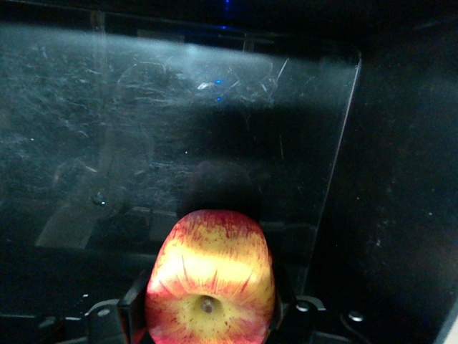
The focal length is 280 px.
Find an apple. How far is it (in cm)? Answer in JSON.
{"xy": [210, 283], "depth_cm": 12.5}
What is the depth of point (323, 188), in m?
0.18
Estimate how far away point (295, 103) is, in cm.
16.1
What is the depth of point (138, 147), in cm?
16.9
